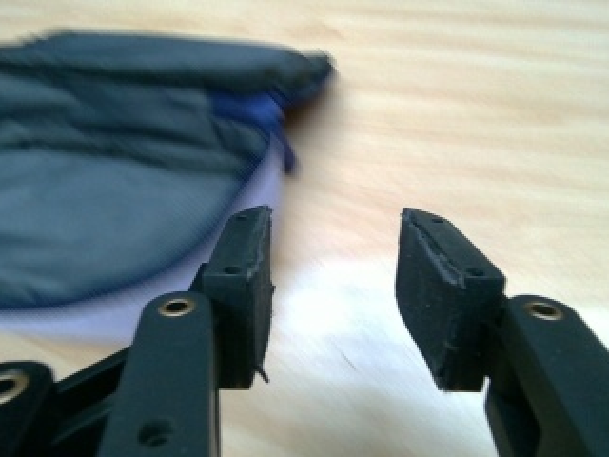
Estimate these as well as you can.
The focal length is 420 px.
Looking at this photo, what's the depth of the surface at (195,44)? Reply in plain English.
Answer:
Relative to the camera, the surface at (195,44) sits at a depth of 21.5cm.
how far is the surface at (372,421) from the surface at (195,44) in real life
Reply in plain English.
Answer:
The estimated distance from the surface at (372,421) to the surface at (195,44) is 19.5cm.
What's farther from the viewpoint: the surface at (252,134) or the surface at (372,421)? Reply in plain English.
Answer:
Out of the surface at (252,134) and the surface at (372,421), the one further from the camera is the surface at (252,134).
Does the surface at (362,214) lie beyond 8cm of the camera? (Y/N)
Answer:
Y
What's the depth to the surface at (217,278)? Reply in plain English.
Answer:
The distance from the camera to the surface at (217,278) comes out to 7.4cm.
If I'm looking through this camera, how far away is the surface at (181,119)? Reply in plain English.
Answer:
From the look of it, the surface at (181,119) is 18.6cm from the camera.
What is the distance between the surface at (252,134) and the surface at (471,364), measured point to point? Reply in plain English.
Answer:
Going straight from the surface at (252,134) to the surface at (471,364) covers 12.8cm.
